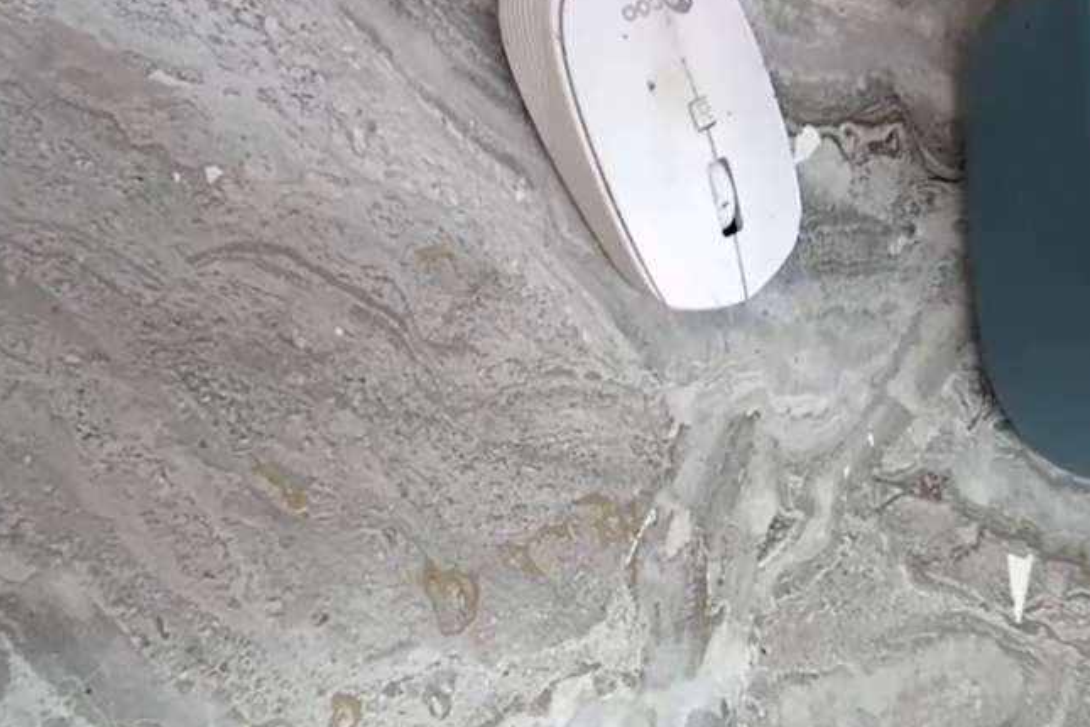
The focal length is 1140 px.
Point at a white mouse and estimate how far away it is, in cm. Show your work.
Position in the image: (641, 71)
Edges: (548, 148), (764, 64)
Span in pixels = sqrt((764 - 548)^2 + (148 - 64)^2) = 232 px
Physical span ≈ 5.7 cm
Distance from the camera = focal length * physical span / span in pixels = 1140 * 5.7 / 232 = 28.0 cm
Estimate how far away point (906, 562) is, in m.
0.306
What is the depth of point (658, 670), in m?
0.272
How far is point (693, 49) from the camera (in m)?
0.271
